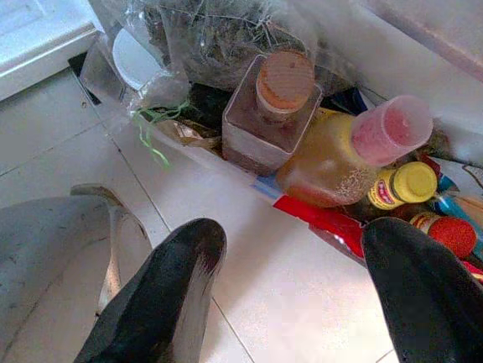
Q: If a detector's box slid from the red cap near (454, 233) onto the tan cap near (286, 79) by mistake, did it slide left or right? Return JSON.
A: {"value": "left"}
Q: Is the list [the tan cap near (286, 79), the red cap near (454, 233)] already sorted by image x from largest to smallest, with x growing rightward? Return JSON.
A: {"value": "no"}
